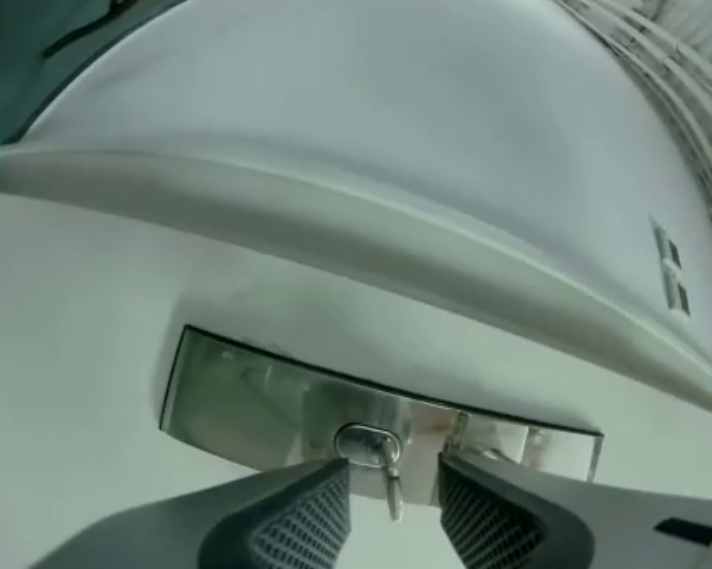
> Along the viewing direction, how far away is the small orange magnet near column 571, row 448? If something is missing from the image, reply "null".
null
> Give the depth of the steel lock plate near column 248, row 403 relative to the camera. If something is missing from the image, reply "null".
~0.132 m
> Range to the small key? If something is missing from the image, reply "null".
~0.118 m
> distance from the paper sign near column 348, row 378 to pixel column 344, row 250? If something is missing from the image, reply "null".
null
